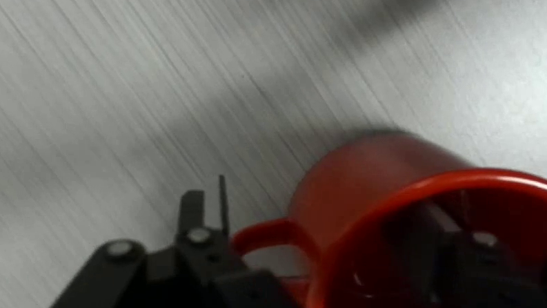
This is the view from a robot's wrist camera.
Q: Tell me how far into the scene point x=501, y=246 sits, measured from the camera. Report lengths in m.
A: About 0.135m.
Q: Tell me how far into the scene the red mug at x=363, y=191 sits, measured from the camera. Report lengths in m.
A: About 0.164m.
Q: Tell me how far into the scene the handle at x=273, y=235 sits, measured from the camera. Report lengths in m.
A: About 0.216m.
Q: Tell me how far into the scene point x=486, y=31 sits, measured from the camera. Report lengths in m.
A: About 0.212m.
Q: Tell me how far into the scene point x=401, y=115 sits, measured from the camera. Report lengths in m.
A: About 0.218m.
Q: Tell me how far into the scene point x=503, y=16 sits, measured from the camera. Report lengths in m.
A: About 0.211m.
